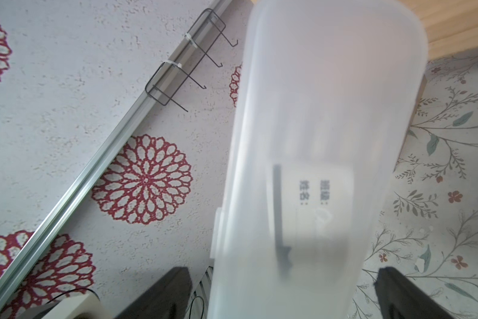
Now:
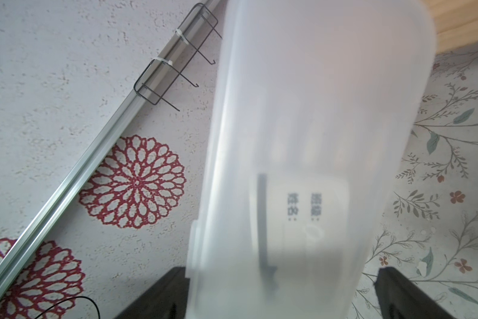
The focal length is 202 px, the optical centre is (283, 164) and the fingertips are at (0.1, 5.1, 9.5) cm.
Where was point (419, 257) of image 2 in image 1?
[417, 254]
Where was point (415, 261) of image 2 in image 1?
[413, 258]
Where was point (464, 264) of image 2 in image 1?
[460, 260]
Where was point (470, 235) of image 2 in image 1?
[467, 233]
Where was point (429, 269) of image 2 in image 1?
[427, 266]
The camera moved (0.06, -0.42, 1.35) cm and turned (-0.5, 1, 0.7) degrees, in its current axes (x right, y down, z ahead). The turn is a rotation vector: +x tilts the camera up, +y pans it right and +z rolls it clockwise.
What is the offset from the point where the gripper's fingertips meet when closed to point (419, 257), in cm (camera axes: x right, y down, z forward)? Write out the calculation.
Match in image 1: (417, 254)
Lens distortion: small
With the camera's turn undone = (417, 254) rotated by (0.5, -1, -0.7) degrees = (413, 249)
Parallax in y = 249 - 257 = -8 px, too small to triangulate
Depth by eye: about 26.2 cm
Right of the camera: about 17.7 cm
Down from the camera: about 11.3 cm
Offset = (right, down, depth) - fingertips = (17.7, 11.3, 26.2) - (0.1, 5.1, 9.5) = (17.6, 6.2, 16.7) cm
Between the fingers? no
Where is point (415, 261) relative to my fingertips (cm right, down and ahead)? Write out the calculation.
Match in image 1: (413, 258)
Lens distortion: small
With the camera's turn undone = (413, 258) rotated by (0.5, -1, -0.7) degrees = (409, 253)
Parallax in y = 253 - 261 = -8 px, too small to triangulate
Depth by eye: about 26.2 cm
Right of the camera: about 17.2 cm
Down from the camera: about 11.8 cm
Offset = (right, down, depth) - fingertips = (17.2, 11.8, 26.2) - (0.1, 5.1, 9.5) = (17.1, 6.7, 16.7) cm
Between the fingers? no
